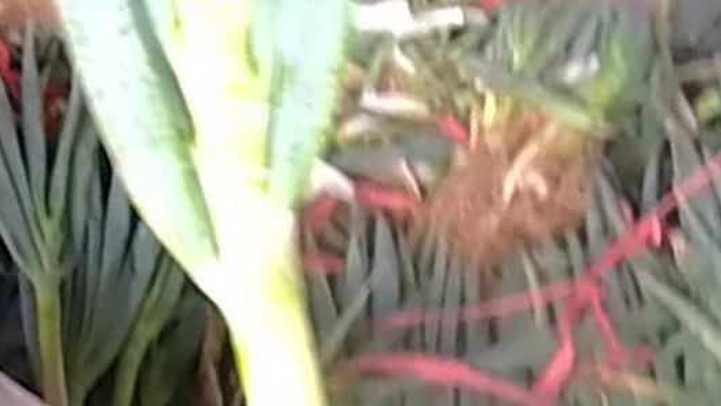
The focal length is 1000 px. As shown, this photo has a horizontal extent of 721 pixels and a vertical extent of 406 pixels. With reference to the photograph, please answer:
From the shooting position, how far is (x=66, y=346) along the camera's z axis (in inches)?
39.28

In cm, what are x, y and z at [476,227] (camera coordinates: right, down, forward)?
(13.1, 2.9, 116.7)

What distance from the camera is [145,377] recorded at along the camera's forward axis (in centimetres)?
99.4

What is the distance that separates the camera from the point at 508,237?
46.21 inches

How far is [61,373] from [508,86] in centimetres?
58.6

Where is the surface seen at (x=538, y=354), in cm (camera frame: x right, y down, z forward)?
(19.0, 16.3, 109.6)

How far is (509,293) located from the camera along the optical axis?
1155 mm

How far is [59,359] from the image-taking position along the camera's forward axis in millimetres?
994

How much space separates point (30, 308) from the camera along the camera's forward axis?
101.8 cm

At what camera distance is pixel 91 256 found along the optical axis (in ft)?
3.38

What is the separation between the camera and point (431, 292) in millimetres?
1166

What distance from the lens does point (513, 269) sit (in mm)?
1146

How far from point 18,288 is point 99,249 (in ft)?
0.31

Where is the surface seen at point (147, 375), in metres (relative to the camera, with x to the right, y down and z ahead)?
(-0.216, 0.175, 0.999)

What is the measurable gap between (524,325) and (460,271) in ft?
0.31
